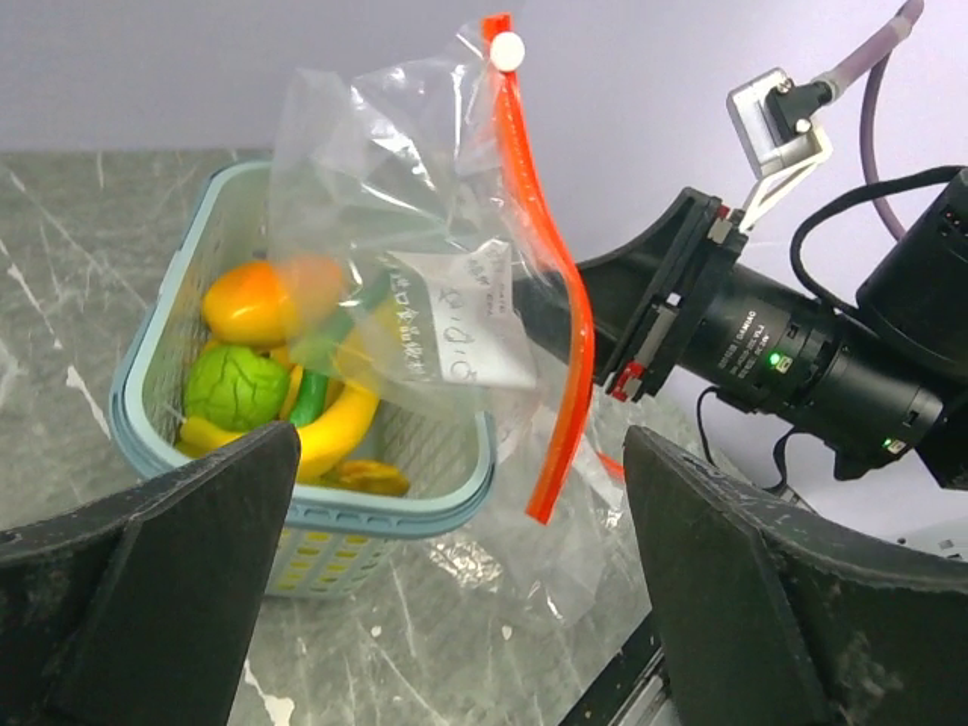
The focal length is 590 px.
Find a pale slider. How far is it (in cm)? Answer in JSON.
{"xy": [507, 50], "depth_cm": 25.0}
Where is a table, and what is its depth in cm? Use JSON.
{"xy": [401, 643], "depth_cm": 42.3}
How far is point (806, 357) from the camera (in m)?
0.255
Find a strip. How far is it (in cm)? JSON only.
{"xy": [561, 262], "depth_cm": 25.4}
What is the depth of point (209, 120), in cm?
68.2
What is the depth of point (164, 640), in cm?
8.7
